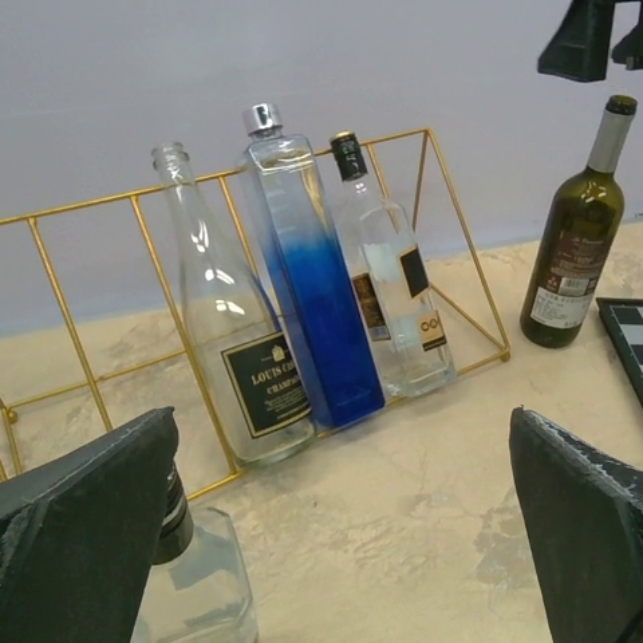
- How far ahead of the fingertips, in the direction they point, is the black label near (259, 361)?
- About 9.0 in
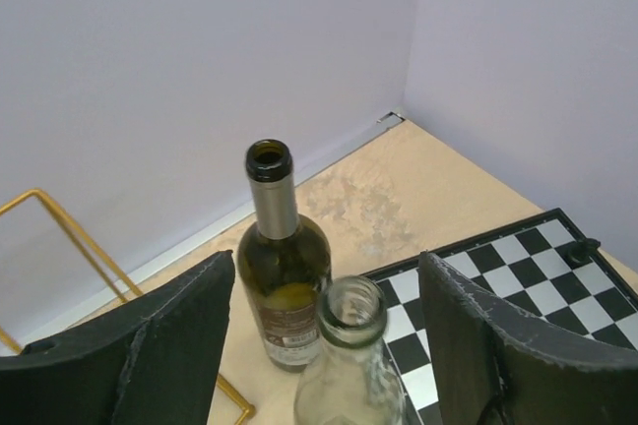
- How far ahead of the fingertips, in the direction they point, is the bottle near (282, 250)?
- About 3.5 in
